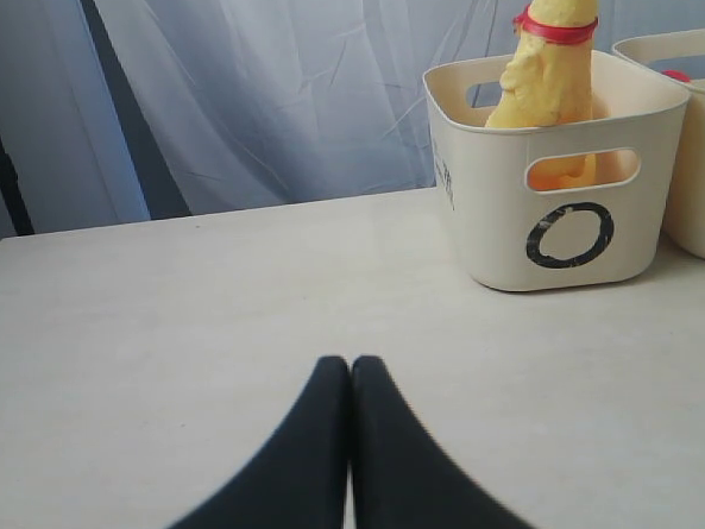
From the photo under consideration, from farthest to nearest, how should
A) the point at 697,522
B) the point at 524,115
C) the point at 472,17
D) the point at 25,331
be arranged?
1. the point at 472,17
2. the point at 25,331
3. the point at 524,115
4. the point at 697,522

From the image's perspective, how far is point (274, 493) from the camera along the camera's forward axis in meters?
0.07

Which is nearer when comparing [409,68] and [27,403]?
[27,403]

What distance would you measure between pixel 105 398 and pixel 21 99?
0.68 m

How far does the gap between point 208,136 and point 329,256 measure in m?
0.43

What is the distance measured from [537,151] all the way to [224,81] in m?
0.56

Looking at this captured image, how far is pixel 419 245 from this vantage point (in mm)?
581

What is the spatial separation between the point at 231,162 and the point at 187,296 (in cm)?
43.0

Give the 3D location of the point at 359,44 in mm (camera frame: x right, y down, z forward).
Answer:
(10, -298, 783)

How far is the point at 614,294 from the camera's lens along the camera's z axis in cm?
47.9

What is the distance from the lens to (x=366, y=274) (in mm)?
544

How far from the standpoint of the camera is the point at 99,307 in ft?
1.80

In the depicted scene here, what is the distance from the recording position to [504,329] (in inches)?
17.77

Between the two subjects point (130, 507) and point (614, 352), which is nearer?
point (130, 507)

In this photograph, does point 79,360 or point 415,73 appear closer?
point 79,360

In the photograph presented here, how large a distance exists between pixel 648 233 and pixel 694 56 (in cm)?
32.5

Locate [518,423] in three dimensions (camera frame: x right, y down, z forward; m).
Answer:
(0.103, 0.098, 0.369)

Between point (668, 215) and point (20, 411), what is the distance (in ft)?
1.80

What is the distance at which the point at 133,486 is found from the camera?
0.36 meters

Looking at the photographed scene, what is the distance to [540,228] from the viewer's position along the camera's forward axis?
0.46m

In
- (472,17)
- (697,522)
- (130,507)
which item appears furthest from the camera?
(472,17)

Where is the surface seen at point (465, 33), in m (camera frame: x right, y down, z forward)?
(0.150, -0.307, 0.774)

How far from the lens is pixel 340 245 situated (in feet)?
1.97
